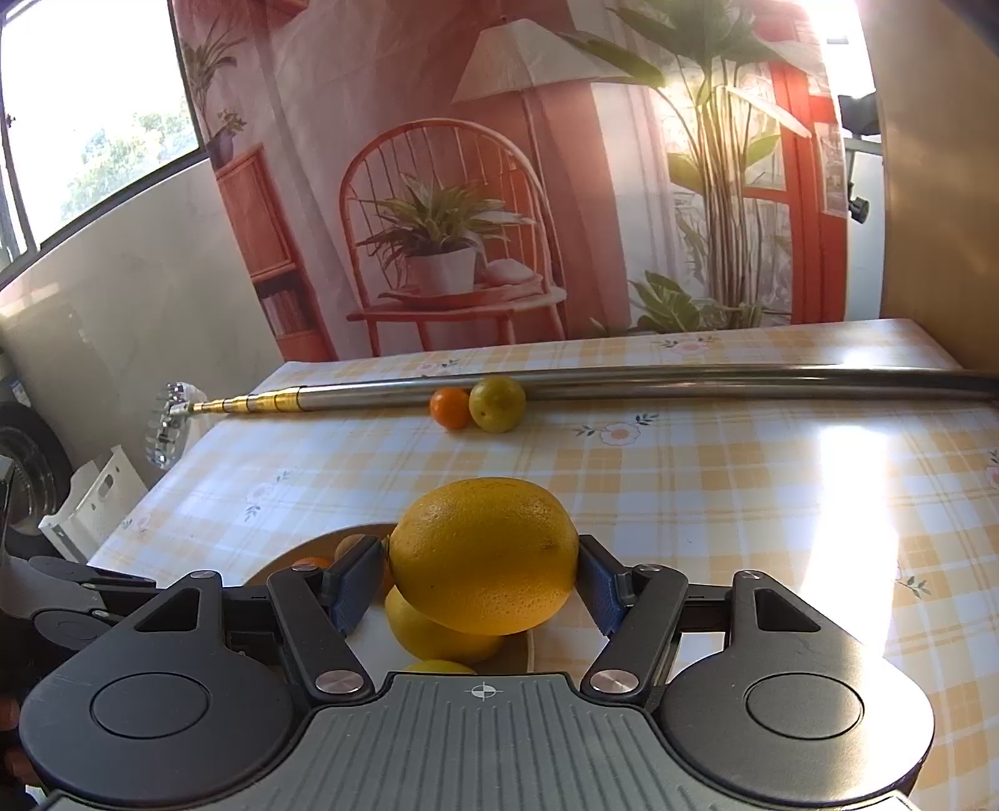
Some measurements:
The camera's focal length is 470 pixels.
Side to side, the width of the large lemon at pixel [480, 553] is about 5.1 cm.
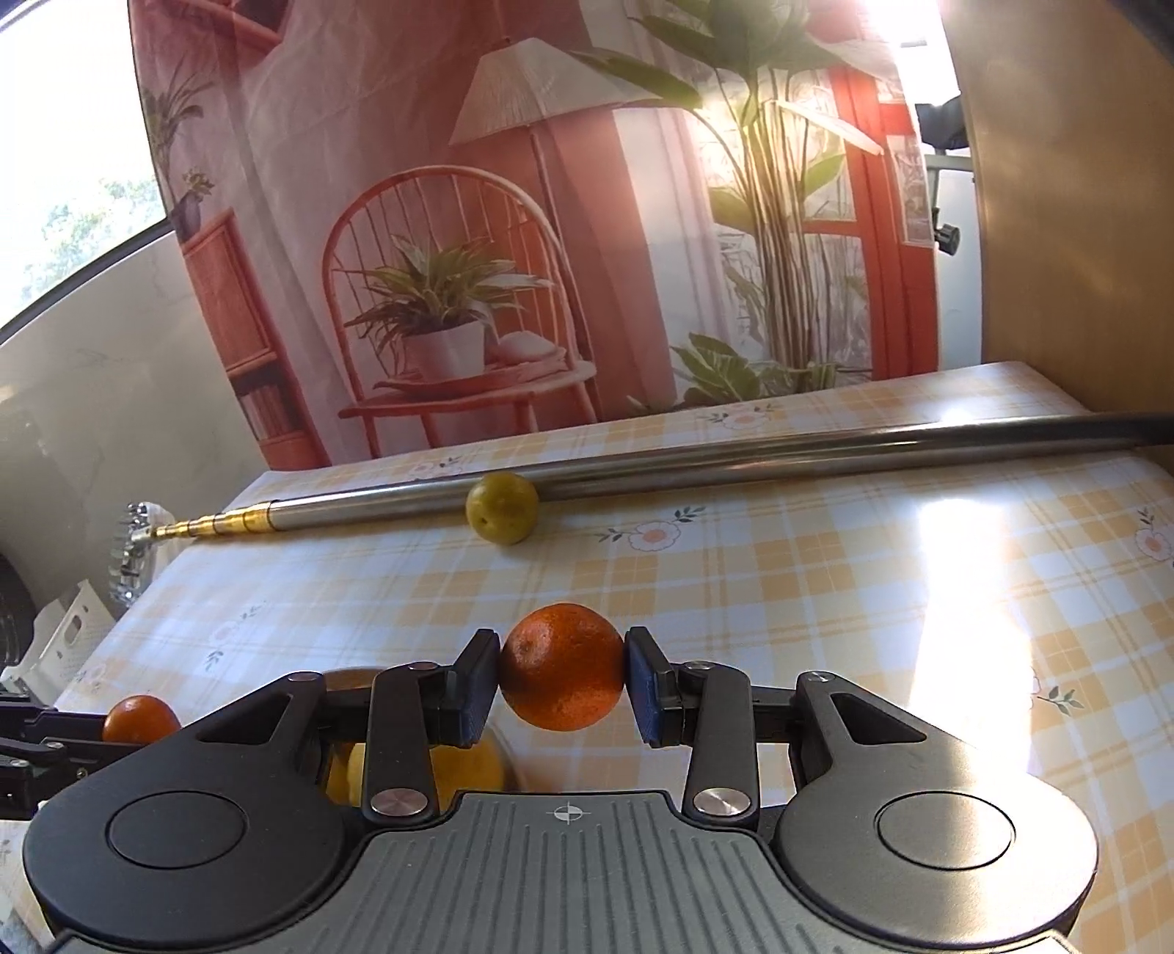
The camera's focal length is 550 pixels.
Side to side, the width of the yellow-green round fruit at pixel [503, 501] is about 4.6 cm.
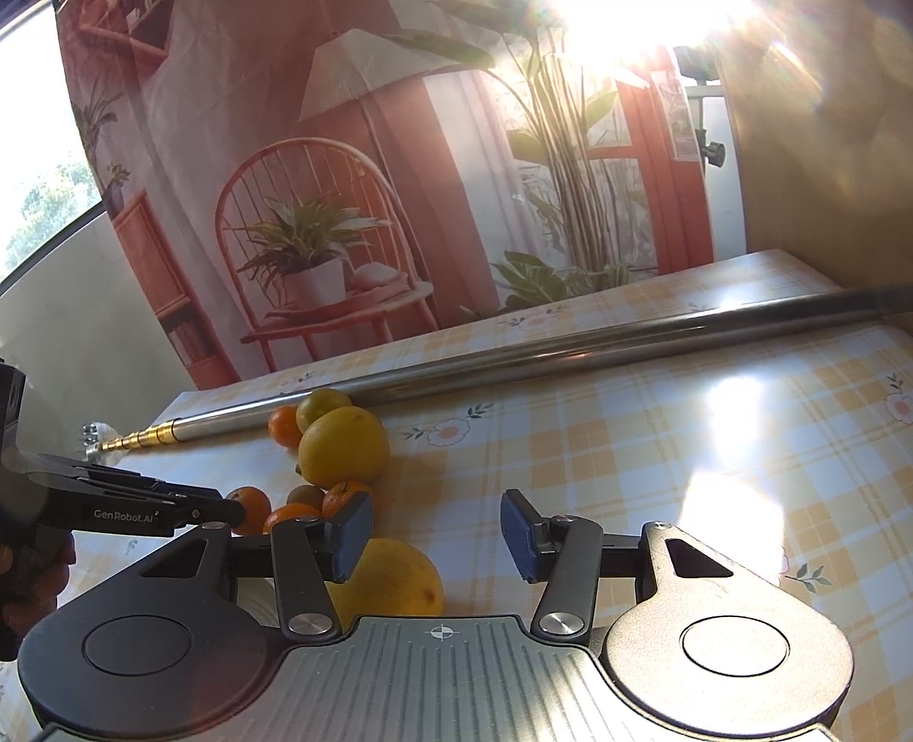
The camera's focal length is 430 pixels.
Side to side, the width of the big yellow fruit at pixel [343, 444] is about 6.0 cm.
